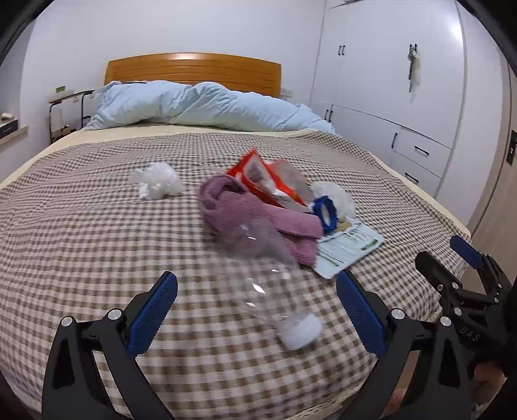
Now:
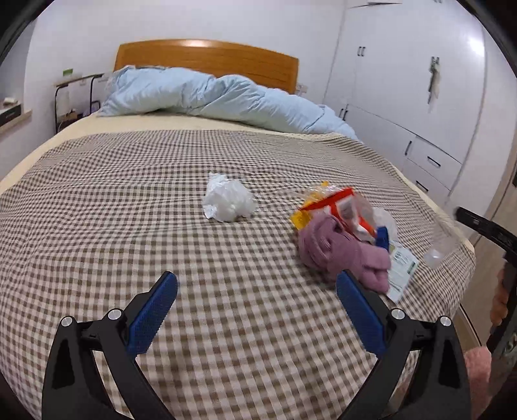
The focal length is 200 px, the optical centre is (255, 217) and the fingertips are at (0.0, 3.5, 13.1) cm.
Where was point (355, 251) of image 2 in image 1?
[253, 211]
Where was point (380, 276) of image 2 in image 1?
[302, 244]
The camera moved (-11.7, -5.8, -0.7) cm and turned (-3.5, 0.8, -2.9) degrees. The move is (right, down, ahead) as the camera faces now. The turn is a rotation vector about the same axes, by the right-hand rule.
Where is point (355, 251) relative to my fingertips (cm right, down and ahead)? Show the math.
Match in image 1: (253, 211)
Lens distortion: too large to triangulate
Estimated depth: about 20.1 cm
Right of the camera: about 11.2 cm
Down from the camera: about 3.8 cm
Offset = (right, down, depth) - fingertips = (11.2, 3.8, 20.1) - (0.0, 3.5, 13.1) = (11.2, 0.3, 7.0) cm
If I closed now, would that point be between the fingertips? no
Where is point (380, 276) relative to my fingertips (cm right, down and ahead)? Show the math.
Match in image 1: (302, 244)
Lens distortion: too large to triangulate
Estimated depth: about 21.5 cm
Right of the camera: about 16.3 cm
Down from the camera: about 7.7 cm
Offset = (right, down, depth) - fingertips = (16.3, 7.7, 21.5) - (0.0, 3.5, 13.1) = (16.3, 4.2, 8.4) cm
If I closed now, would that point be between the fingertips? no
